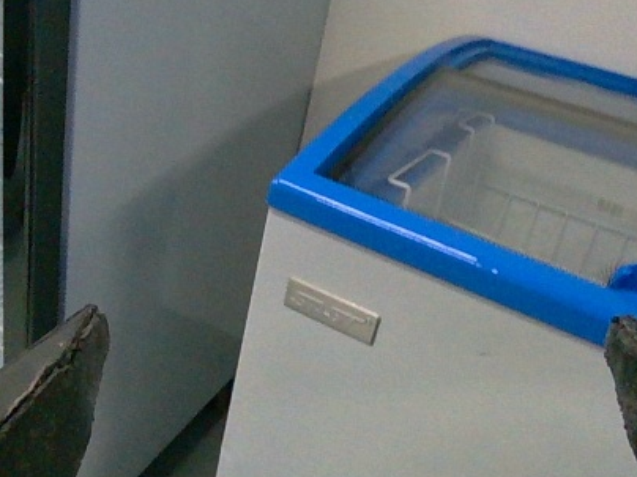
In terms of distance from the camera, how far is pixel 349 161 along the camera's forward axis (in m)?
0.48

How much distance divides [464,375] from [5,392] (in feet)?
1.22

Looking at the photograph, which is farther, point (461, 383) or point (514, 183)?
point (514, 183)

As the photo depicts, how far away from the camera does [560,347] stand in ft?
1.25

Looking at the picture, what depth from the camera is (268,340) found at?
0.48 m

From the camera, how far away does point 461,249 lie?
1.293 ft

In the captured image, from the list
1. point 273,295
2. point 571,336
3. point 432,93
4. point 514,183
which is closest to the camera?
point 571,336

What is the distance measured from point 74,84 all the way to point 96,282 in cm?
23.6

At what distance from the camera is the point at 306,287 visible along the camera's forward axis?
0.45 meters

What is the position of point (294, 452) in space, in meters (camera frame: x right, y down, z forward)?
(-0.020, 0.169, 0.508)

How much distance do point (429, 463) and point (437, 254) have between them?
0.16m

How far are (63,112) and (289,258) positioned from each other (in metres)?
0.25

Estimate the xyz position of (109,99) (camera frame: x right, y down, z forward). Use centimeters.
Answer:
(-19.7, -13.1, 58.0)

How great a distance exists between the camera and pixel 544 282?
1.235 ft

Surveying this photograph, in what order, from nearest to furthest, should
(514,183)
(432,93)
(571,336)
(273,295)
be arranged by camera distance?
(571,336), (273,295), (432,93), (514,183)

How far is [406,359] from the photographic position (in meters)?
0.43

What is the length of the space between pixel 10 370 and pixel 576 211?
2.677ft

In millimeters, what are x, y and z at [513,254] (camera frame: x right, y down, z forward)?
(121, 9, 396)

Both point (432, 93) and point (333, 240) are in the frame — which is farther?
point (432, 93)

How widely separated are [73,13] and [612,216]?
640 mm

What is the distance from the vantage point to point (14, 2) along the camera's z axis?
470 millimetres

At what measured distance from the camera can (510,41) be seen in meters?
0.89

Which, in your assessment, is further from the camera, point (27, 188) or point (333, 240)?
point (27, 188)
